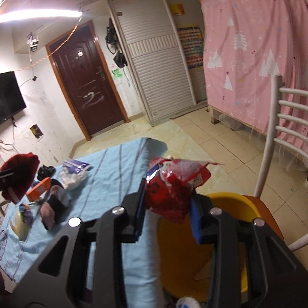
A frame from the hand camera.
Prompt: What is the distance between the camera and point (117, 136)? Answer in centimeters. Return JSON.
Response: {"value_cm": 228.3}

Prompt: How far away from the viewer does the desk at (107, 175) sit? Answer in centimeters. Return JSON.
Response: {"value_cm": 27.9}

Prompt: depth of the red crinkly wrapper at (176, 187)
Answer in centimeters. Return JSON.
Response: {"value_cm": 9.4}

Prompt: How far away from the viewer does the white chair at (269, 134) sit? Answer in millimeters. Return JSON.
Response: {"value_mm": 310}

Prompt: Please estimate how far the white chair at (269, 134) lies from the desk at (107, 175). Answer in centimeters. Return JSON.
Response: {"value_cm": 42.4}

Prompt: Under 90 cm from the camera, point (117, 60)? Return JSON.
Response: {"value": false}

